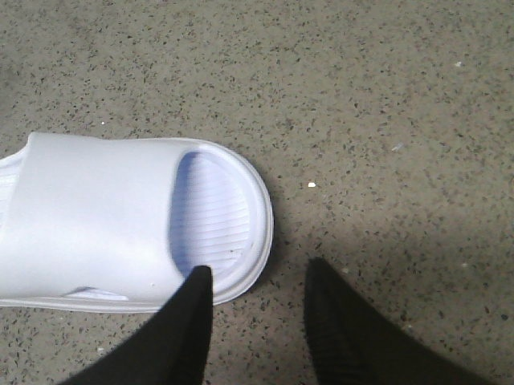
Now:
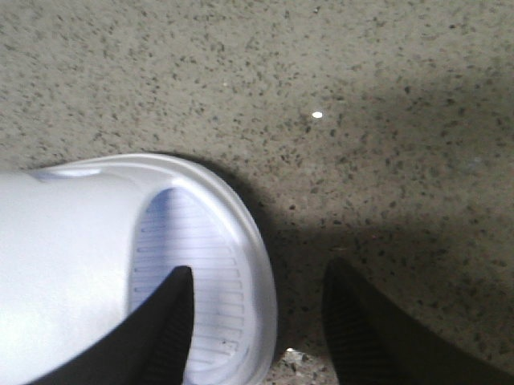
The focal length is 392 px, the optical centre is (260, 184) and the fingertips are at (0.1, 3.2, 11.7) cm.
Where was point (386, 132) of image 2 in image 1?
[343, 129]
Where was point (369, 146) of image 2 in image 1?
[332, 137]
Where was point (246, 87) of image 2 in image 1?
[249, 102]
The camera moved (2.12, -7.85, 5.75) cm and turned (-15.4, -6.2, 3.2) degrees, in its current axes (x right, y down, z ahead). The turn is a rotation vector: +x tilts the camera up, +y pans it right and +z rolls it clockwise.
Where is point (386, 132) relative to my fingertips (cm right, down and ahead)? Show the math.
Match in image 1: (343, 129)
Lens distortion: small
Without the rotation = (343, 129) rotated by (15.4, 6.2, -3.2) degrees = (391, 4)
Parallax in y = 4 - 132 = -128 px
Pixels from centre = 4 - 184 = -180 px
Depth = (focal length * move down - pixels from centre * move ahead) / parallax = (392 * (-7.85) - (-180) * 5.75) / (-128) = (-3077.2 - (-1035)) / (-128) = -2042.2 / (-128) = 16.0 cm
Right of the camera = (x - centre x) * depth / focal length = (386 - 260) * 16.0 / 392 = 5.1 cm
Down from the camera = (y - centre y) * depth / focal length = (132 - 184) * 16.0 / 392 = -2.1 cm
From the fingertips = (right, down, depth) - fingertips = (5.1, -2.1, 16.0) - (0.1, 3.2, 11.7) = (5.0, -5.3, 4.3) cm
Would closing now pinch that exact spot? no
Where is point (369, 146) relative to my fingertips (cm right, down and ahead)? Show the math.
Match in image 1: (332, 137)
Lens distortion: small
Without the rotation = (332, 137) rotated by (15.4, 6.2, -3.2) degrees = (378, 15)
Parallax in y = 15 - 146 = -131 px
Pixels from centre = 15 - 184 = -169 px
Depth = (focal length * move down - pixels from centre * move ahead) / parallax = (392 * (-7.85) - (-169) * 5.75) / (-131) = (-3077.2 - (-971.75)) / (-131) = -2105.45 / (-131) = 16.1 cm
Right of the camera = (x - centre x) * depth / focal length = (369 - 260) * 16.1 / 392 = 4.5 cm
Down from the camera = (y - centre y) * depth / focal length = (146 - 184) * 16.1 / 392 = -1.6 cm
From the fingertips = (right, down, depth) - fingertips = (4.5, -1.6, 16.1) - (0.1, 3.2, 11.7) = (4.4, -4.8, 4.4) cm
Would closing now pinch that exact spot? no
